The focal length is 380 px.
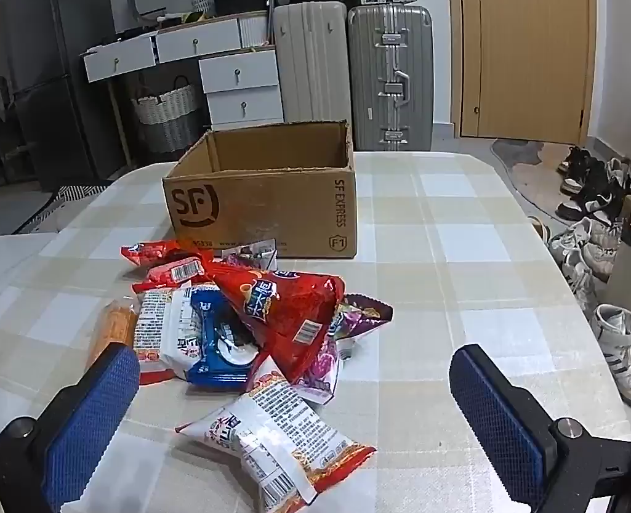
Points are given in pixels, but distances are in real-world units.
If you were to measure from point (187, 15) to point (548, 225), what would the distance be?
1.852m

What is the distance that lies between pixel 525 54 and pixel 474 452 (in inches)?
92.29

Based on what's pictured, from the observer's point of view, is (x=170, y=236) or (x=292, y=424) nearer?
(x=292, y=424)

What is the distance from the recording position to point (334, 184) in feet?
1.218

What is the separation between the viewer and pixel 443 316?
34.7cm

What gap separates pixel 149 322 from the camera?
0.295 metres

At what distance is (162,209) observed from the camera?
0.564 m

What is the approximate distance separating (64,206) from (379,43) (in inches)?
71.35

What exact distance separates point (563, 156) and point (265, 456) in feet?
7.512

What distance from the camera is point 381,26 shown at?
1351mm

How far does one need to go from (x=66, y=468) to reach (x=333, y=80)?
5.510ft

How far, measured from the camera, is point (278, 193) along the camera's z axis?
384mm

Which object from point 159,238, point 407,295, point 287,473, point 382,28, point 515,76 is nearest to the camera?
point 287,473

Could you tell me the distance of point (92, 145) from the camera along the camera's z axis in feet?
5.900

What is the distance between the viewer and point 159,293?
1.025ft

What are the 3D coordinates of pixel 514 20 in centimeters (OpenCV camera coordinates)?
(118.8, -135.2, 166.8)

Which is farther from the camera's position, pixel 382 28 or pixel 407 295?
pixel 382 28

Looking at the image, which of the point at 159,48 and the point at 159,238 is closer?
the point at 159,238

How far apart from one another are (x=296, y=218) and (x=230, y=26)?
4.734 feet

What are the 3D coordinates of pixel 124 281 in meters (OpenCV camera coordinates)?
(-0.241, 0.033, 0.435)

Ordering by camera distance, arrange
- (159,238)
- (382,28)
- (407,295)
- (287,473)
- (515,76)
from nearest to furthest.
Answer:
1. (287,473)
2. (407,295)
3. (159,238)
4. (382,28)
5. (515,76)

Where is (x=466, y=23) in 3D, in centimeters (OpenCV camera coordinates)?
(87.9, -130.6, 172.8)

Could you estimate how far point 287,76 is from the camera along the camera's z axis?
60.35 inches
